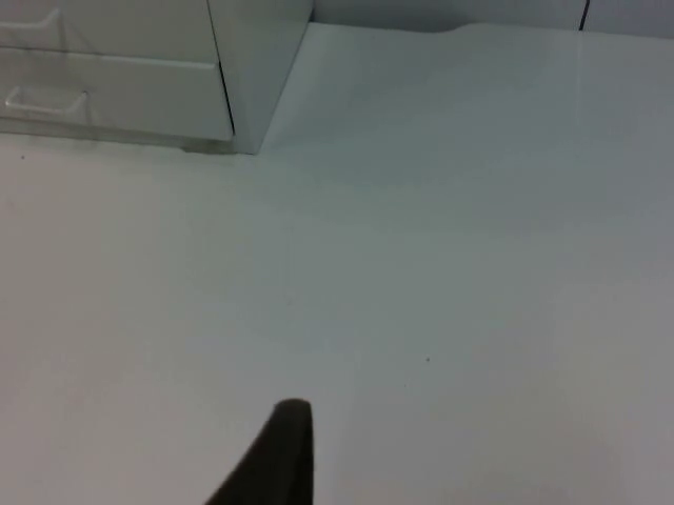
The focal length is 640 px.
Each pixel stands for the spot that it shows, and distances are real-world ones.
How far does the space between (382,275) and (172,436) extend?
191mm

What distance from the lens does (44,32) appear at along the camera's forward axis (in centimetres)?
50.8

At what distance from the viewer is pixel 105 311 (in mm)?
476

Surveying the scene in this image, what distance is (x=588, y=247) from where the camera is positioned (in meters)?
0.50

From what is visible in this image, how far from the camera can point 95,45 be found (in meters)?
0.51

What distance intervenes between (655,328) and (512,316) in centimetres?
9.7

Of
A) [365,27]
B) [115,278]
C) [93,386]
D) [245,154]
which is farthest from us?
[365,27]

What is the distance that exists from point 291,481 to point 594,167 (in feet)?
1.78

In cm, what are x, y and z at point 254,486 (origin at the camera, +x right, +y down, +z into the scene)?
(-1.1, 2.8, 8.4)

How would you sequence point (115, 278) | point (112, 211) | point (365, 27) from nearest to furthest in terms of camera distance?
1. point (115, 278)
2. point (112, 211)
3. point (365, 27)

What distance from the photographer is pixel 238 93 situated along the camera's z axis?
53.1cm

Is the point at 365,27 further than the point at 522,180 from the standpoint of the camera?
Yes

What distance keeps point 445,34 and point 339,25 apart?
12.0 cm

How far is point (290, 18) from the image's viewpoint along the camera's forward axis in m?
0.63

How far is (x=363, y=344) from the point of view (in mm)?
450

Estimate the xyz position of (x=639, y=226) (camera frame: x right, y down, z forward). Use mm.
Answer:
(242, -35, 516)

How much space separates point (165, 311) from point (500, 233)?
268mm

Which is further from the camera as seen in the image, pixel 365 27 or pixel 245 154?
pixel 365 27

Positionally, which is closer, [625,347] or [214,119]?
[625,347]

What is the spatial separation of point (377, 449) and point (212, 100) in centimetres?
31.3

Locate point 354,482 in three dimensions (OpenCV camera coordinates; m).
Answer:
(0.011, 0.127, 0.386)

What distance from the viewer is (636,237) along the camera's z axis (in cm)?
51.0

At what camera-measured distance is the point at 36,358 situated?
451 millimetres
